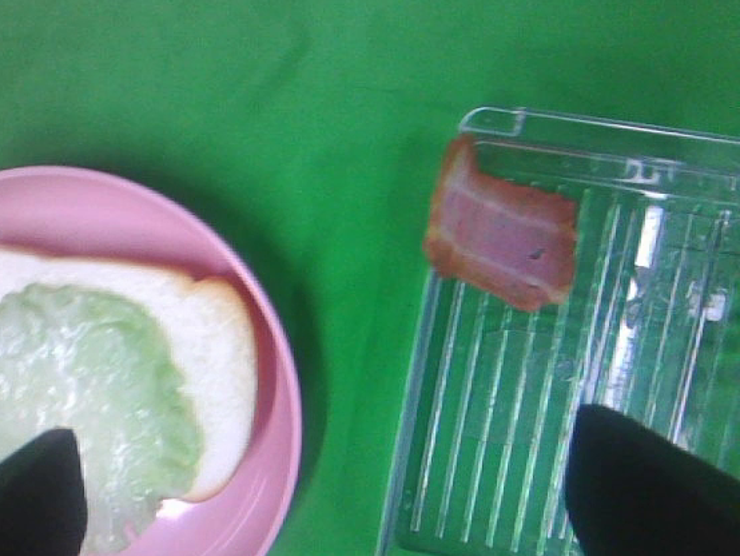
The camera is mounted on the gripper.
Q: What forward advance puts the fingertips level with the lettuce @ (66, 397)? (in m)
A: 0.150 m
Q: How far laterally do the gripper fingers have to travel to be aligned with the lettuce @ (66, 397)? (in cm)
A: Left by 10.1 cm
